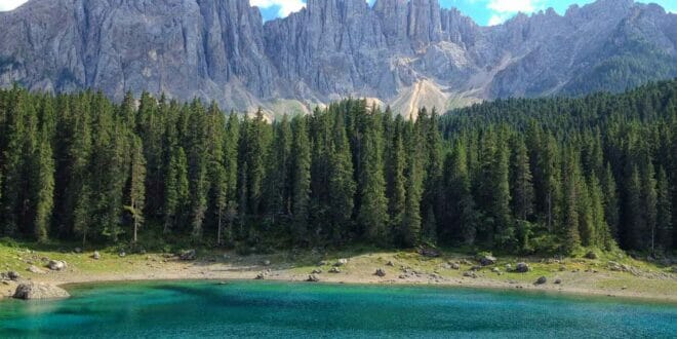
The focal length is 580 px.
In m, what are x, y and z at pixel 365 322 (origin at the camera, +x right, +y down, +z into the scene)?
(2.43, 13.60, 51.81)

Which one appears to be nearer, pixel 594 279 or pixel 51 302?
pixel 51 302

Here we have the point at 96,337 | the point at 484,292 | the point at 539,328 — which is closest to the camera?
the point at 96,337

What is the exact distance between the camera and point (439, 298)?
6750 cm

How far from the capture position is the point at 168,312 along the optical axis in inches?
2119

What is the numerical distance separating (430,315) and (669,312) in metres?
26.1

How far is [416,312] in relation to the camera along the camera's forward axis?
2249 inches

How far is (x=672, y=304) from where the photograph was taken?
6706 centimetres

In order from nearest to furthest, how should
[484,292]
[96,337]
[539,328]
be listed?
1. [96,337]
2. [539,328]
3. [484,292]

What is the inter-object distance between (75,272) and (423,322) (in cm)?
4875

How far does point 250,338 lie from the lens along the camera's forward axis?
146ft

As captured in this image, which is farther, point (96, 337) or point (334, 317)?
point (334, 317)

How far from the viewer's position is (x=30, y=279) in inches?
2699

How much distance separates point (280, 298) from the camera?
64938 mm

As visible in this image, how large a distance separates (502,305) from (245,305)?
2745cm

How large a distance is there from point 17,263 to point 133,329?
36344 mm

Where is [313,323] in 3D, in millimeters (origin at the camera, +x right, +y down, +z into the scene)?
(-2204, 13448, 50906)

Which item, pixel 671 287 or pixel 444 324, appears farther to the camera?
pixel 671 287

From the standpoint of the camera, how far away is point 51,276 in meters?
72.9

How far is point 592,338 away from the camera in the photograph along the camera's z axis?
46781 millimetres

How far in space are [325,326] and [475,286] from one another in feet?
119

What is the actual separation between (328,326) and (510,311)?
20517 millimetres

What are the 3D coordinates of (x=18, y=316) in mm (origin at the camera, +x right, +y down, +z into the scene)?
(-26695, 12298, 48500)
